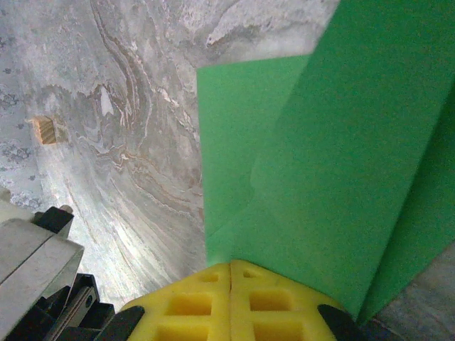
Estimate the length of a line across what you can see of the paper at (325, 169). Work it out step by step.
Real size ~ 6.1 cm
Edges: (325, 30), (325, 293)
Size in the image = 293 - 30 = 263 px
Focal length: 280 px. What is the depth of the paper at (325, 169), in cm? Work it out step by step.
Depth = focal length * real size / size in the image = 280 * 6.1 / 263 = 6.5 cm
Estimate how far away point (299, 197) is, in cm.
7.0
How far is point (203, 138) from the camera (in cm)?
9.6
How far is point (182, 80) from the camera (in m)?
0.10
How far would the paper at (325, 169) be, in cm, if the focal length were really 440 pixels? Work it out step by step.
Depth = focal length * real size / size in the image = 440 * 6.1 / 263 = 10.2 cm
